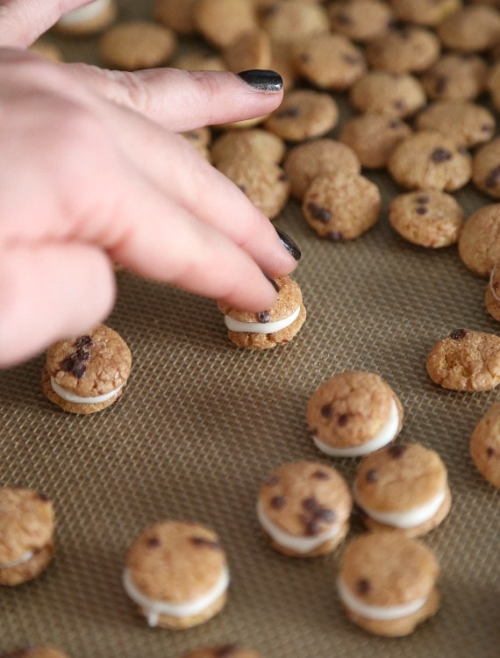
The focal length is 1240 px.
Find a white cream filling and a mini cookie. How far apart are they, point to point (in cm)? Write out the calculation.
White cream filling: pixel (175, 608), depth ≈ 28.6 cm
Mini cookie: pixel (177, 575), depth ≈ 28.5 cm
Offset across the image ≈ 0.8 cm
Depth offset = 28.6 - 28.5 = 0.1 cm
Distance = sqrt(offset across the image^2 + depth offset^2) = sqrt(0.8^2 + 0.1^2) = 0.8 cm
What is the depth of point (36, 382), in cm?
34.5
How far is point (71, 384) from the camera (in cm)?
32.7
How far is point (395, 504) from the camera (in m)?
0.297
